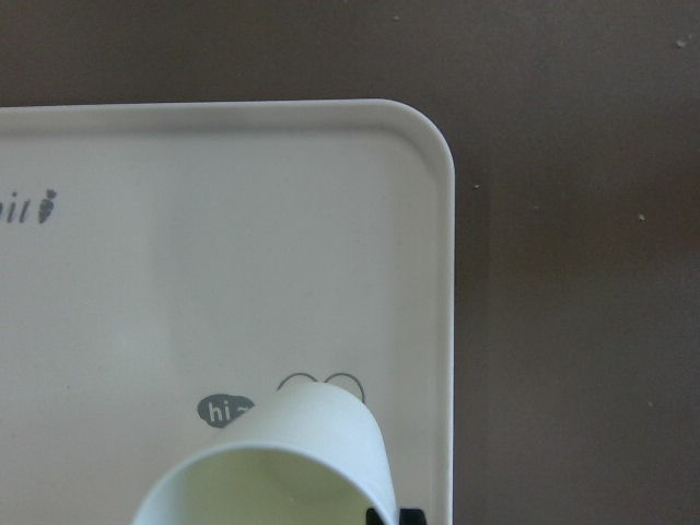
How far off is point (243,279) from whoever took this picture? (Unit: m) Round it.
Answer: Around 0.24 m
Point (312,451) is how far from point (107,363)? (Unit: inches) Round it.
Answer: Around 5 in
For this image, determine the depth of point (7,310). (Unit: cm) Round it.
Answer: Around 25 cm
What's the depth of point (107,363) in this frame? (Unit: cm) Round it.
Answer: Around 24 cm
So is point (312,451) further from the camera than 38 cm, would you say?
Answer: No
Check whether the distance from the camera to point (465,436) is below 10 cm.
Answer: No
